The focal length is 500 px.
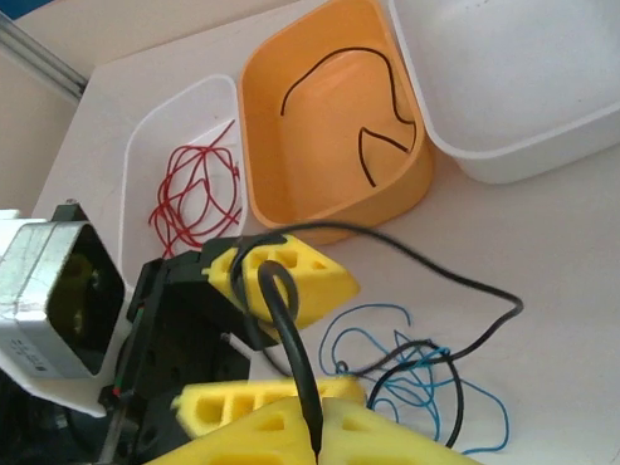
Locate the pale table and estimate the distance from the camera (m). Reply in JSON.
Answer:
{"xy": [615, 324], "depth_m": 0.319}

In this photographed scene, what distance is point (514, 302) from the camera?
0.36 m

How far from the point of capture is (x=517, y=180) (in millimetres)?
385

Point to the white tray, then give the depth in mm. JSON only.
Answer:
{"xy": [149, 137], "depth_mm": 599}

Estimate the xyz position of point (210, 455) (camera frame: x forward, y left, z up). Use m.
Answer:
(0.069, 0.014, -0.032)

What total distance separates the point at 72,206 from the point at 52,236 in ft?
0.05

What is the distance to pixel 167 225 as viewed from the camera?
22.48 inches

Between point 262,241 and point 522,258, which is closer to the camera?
point 262,241

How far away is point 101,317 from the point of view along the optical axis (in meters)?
0.17

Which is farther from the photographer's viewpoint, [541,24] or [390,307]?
[541,24]

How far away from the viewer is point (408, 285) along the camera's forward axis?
404 millimetres

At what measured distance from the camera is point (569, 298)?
13.35 inches

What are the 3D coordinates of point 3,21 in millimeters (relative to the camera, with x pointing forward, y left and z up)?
(793, 490, 336)

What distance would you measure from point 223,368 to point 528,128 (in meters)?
0.32

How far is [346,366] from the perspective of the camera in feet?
1.32

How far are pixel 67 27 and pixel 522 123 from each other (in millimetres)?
721

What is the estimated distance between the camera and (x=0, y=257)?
0.17 m

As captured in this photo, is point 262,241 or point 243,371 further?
point 243,371

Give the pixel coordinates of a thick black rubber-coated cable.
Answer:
(293, 329)

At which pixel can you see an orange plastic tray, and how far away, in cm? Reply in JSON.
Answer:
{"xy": [332, 211], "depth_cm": 39.2}

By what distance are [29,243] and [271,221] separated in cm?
27.0

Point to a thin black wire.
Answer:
[393, 86]
